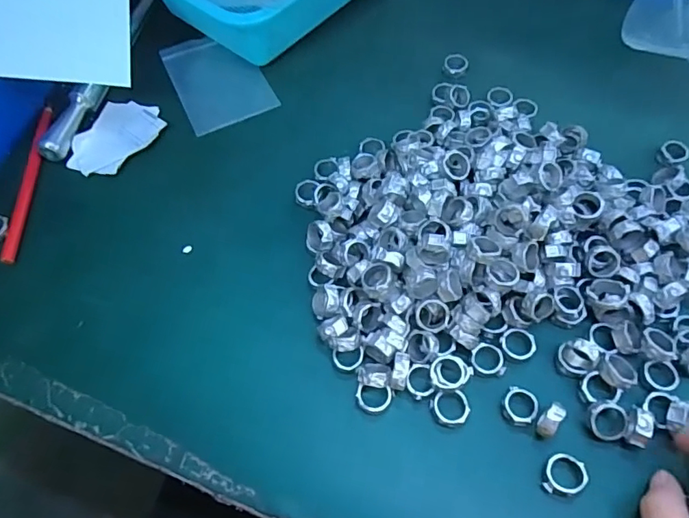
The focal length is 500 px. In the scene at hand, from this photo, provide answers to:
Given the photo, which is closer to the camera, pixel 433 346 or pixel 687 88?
pixel 433 346

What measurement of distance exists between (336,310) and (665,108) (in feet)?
1.07

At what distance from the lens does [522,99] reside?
16.98 inches

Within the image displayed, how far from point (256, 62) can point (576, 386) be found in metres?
0.38

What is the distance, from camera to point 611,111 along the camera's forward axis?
16.65 inches

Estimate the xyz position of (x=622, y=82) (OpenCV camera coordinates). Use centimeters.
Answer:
(24.0, -15.2, 43.0)

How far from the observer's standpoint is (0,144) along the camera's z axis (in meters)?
0.41

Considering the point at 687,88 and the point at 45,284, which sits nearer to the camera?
the point at 45,284

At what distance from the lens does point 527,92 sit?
443 millimetres

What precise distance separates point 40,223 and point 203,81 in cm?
18.9

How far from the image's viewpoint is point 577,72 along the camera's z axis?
443 millimetres

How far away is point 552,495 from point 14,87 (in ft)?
1.62

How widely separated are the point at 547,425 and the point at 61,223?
0.38m

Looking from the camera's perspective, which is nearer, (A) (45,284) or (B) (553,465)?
(B) (553,465)

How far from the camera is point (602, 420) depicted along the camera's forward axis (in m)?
0.31

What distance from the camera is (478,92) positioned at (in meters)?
0.44

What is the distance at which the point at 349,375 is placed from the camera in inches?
12.91

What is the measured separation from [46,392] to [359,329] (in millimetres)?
215

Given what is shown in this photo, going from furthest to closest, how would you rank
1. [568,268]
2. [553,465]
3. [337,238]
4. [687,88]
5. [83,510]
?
[83,510]
[687,88]
[337,238]
[568,268]
[553,465]

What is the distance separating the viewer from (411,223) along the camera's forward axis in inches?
13.56

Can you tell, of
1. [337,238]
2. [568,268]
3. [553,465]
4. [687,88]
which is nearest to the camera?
[553,465]

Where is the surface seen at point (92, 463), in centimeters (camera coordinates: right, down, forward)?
(-50.5, 41.0, 100.2)

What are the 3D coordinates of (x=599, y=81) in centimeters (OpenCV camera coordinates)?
(22.3, -15.6, 43.6)
